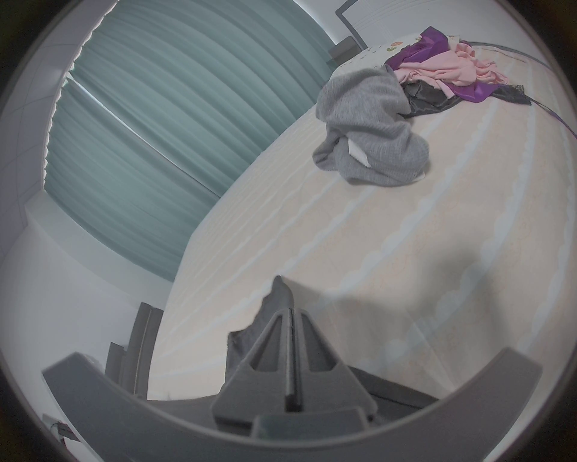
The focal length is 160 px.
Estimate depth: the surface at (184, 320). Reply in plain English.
In camera coordinates, the surface at (184, 320) has a depth of 39.0 centimetres.
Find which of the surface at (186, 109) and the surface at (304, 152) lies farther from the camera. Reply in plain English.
Between the surface at (304, 152) and the surface at (186, 109), the one that lies farther from the camera is the surface at (186, 109).
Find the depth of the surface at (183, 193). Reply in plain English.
The distance from the camera to the surface at (183, 193) is 132.7 centimetres.
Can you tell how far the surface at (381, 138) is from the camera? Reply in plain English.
The depth of the surface at (381, 138) is 14.3 centimetres.
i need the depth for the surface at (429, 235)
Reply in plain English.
The depth at the surface at (429, 235) is 11.2 centimetres.
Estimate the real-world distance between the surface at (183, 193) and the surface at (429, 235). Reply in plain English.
The real-world distance between the surface at (183, 193) and the surface at (429, 235) is approximately 172.2 centimetres.
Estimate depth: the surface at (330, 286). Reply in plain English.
In camera coordinates, the surface at (330, 286) has a depth of 15.9 centimetres.
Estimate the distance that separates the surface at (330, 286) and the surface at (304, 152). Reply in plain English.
The surface at (330, 286) and the surface at (304, 152) sit about 38.7 centimetres from each other.
